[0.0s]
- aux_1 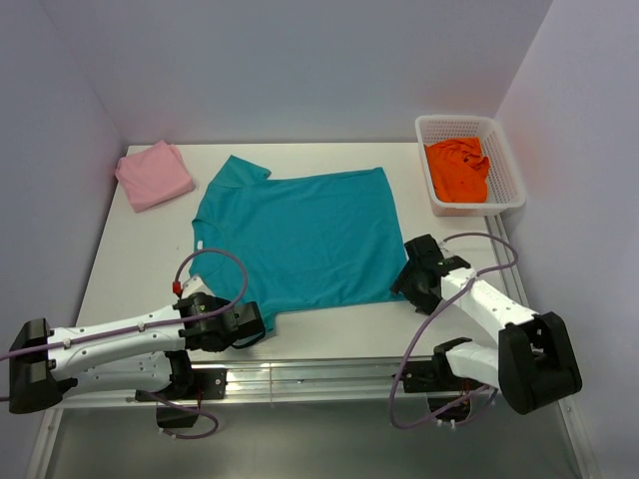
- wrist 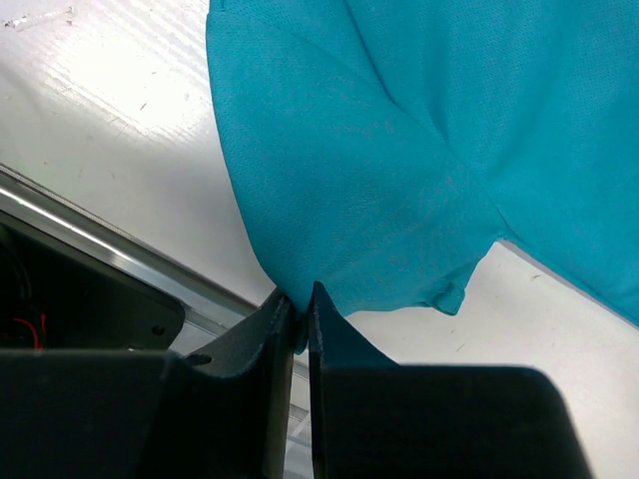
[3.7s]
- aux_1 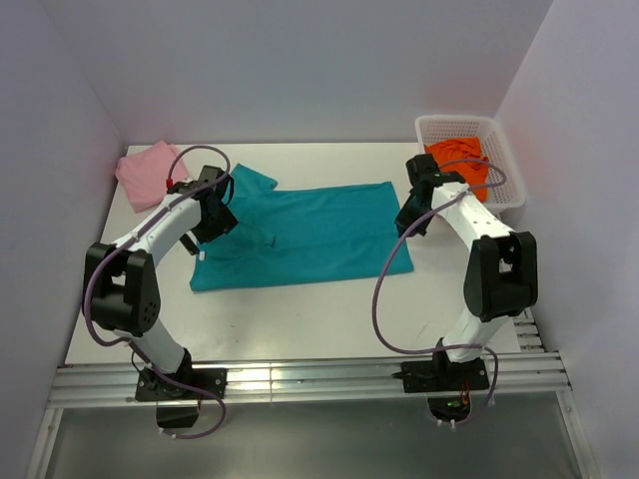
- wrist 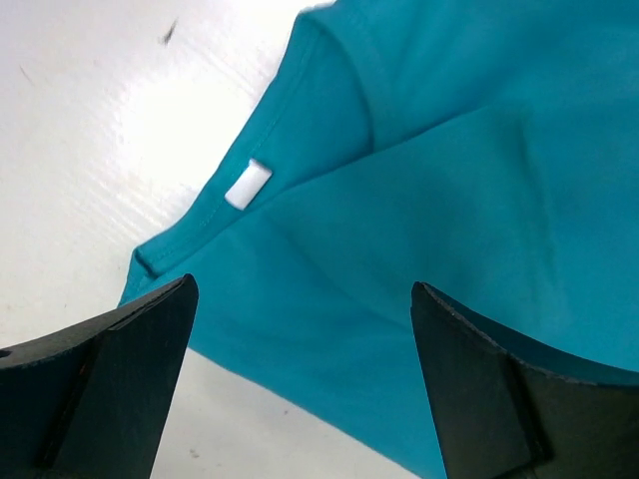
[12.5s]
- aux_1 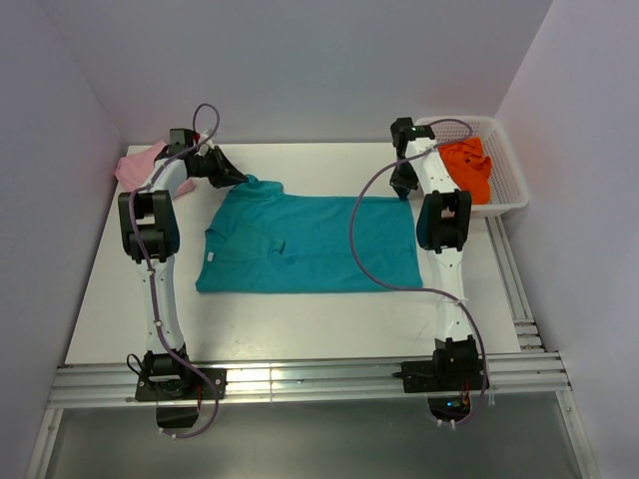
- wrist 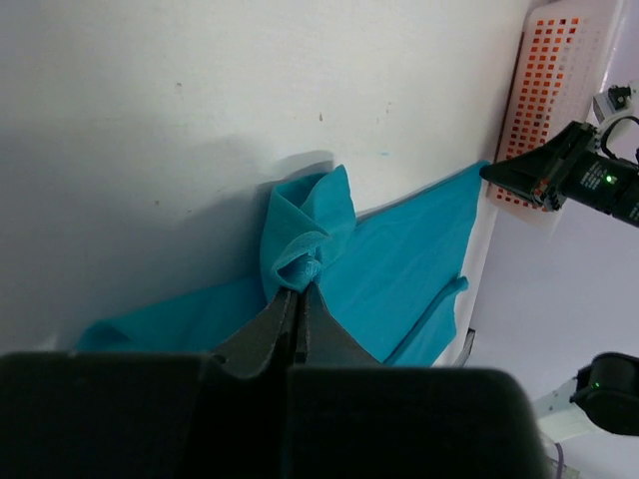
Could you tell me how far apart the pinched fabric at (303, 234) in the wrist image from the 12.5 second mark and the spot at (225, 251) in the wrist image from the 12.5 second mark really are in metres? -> approximately 0.044 m
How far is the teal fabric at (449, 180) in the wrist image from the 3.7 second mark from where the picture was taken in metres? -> approximately 0.206 m
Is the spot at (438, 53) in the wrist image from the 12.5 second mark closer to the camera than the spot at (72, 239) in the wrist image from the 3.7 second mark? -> no
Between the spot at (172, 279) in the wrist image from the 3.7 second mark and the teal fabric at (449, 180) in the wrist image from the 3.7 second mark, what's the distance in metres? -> approximately 0.167 m
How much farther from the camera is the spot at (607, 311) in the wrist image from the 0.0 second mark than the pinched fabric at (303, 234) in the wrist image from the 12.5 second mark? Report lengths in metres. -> 0.107 m
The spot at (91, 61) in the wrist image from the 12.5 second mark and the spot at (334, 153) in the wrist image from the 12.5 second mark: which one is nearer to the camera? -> the spot at (91, 61) in the wrist image from the 12.5 second mark
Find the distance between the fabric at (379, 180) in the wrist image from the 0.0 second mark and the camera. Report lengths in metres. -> approximately 0.187 m
